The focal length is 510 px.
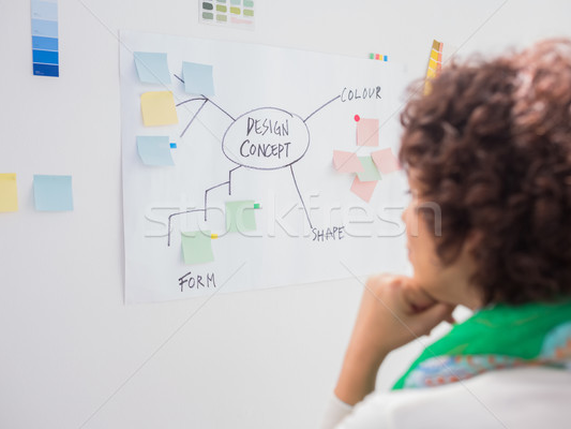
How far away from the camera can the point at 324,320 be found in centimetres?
155

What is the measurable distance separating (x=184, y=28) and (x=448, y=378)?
1030 mm

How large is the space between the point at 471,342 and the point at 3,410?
103 centimetres

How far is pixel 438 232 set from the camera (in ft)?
1.86

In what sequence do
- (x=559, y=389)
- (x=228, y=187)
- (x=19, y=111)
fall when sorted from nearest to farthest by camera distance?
(x=559, y=389) → (x=19, y=111) → (x=228, y=187)

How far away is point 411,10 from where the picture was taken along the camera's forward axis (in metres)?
1.61

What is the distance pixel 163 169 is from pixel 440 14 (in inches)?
41.6

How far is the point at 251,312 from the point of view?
4.62 ft

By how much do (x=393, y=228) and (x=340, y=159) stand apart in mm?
313

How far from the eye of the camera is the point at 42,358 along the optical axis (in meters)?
1.16

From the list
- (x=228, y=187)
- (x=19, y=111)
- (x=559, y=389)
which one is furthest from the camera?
(x=228, y=187)

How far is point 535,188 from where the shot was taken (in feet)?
1.62

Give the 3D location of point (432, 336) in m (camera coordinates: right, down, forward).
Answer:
(0.51, 0.42, 1.77)

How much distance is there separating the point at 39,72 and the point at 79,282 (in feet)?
1.55

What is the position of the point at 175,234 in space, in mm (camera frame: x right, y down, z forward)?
(-274, 49, 1275)

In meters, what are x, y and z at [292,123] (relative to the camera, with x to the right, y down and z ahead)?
(0.02, -0.25, 1.42)

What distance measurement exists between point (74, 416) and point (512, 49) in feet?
3.85

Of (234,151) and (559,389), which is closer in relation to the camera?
(559,389)

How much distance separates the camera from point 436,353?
63cm

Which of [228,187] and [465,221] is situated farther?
[228,187]

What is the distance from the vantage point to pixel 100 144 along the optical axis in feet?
3.88

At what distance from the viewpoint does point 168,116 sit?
48.8 inches

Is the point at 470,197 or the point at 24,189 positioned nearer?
the point at 470,197
